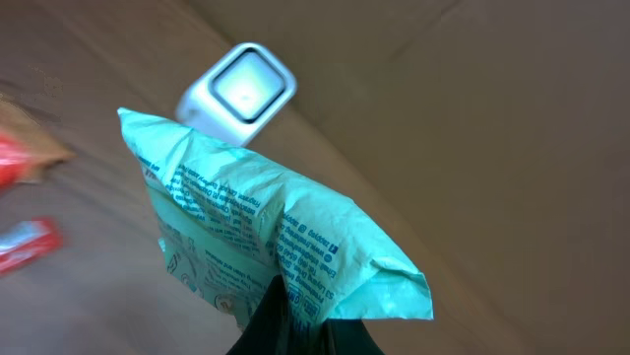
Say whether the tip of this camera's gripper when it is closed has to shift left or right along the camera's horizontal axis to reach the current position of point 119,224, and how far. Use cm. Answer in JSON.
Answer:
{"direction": "left", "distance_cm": 20.5}

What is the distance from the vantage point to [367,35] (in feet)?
1.25

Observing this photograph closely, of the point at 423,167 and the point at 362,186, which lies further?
the point at 362,186

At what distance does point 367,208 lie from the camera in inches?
20.49

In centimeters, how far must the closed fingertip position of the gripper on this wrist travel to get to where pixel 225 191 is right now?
3.9

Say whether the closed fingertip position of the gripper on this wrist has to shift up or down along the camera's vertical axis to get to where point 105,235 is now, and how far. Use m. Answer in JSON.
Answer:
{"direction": "down", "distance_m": 0.026}

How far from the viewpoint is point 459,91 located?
1.211ft

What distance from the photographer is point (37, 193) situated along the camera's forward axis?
31.0cm

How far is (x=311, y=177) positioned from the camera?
1.589 feet

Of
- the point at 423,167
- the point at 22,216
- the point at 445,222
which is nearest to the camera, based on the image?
the point at 22,216

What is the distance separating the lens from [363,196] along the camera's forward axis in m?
0.53

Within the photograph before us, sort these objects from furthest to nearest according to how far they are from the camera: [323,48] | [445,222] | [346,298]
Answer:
1. [445,222]
2. [323,48]
3. [346,298]

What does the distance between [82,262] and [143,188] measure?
9.3 cm

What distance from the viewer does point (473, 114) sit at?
0.38 meters

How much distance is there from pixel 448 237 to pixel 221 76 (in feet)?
1.41

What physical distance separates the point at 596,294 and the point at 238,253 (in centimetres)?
58.0

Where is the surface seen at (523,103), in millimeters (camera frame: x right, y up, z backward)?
(228, 79, -342)

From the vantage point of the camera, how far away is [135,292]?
323 millimetres

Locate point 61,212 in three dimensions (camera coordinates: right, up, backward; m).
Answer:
(-0.250, -0.036, -0.315)

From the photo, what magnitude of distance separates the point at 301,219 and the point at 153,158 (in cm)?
5.6

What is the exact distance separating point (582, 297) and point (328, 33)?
0.53 m

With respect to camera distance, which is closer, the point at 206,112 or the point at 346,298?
the point at 346,298

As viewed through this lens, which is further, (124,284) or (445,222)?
(445,222)

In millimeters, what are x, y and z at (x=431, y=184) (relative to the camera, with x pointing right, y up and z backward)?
(180, -13, -480)

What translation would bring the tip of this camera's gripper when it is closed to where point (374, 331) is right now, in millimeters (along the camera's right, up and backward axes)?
(88, -184, -353)

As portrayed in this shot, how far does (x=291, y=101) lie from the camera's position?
51.0 cm

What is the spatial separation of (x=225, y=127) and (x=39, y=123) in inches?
7.45
